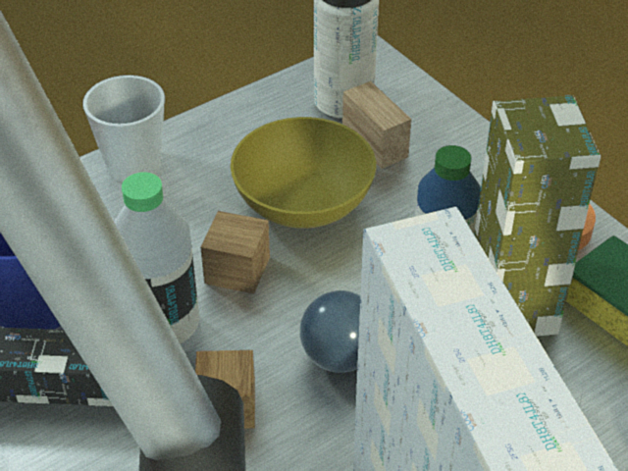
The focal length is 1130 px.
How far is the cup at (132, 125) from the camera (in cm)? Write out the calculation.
Actual span ≈ 6.4 cm
Opposite edges: (94, 135), (162, 119)
Span in pixels = √((162 − 94)² + (135 − 119)²) = 70 px
Depth = focal length × actual span / span in pixels = 1130 × 6.4 / 70 = 103.3 cm
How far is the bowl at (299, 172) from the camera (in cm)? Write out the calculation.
Actual span ≈ 13.3 cm
Opposite edges: (231, 172), (374, 172)
Span in pixels = 374 − 231 = 143 px
Depth = focal length × actual span / span in pixels = 1130 × 13.3 / 143 = 105.1 cm
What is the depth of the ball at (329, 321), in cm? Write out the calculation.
Actual span ≈ 6.3 cm
Opposite edges: (327, 369), (331, 291)
Span in pixels = √((331 − 327)² + (369 − 291)²) = 78 px
Depth = focal length × actual span / span in pixels = 1130 × 6.3 / 78 = 91.3 cm
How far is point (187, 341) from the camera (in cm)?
93.7
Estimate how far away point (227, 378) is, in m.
0.868
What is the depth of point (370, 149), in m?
1.051
